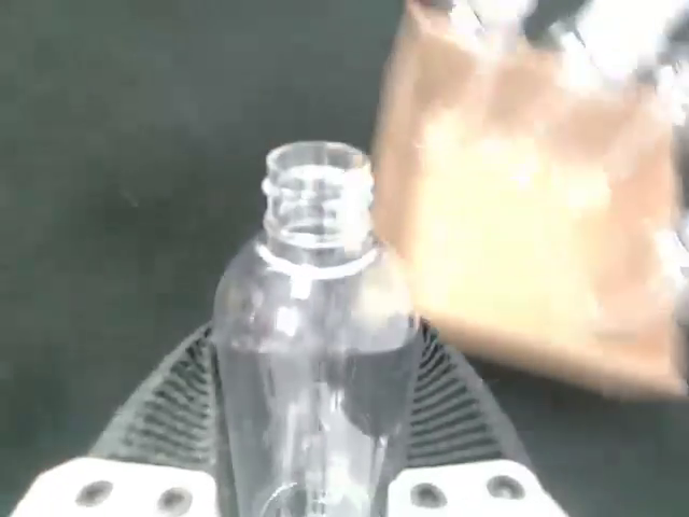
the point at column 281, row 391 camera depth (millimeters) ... 98
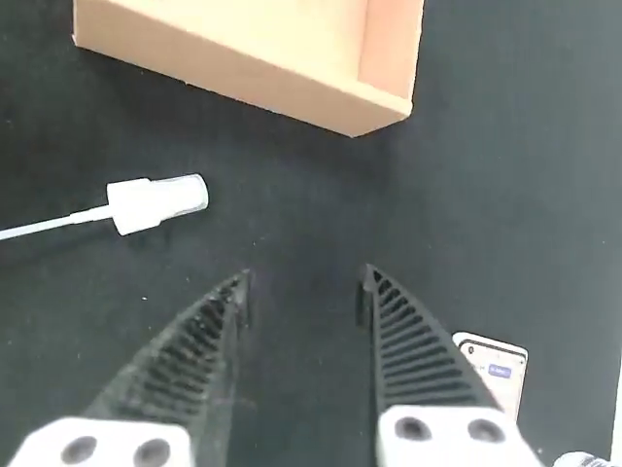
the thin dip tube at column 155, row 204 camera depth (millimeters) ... 200
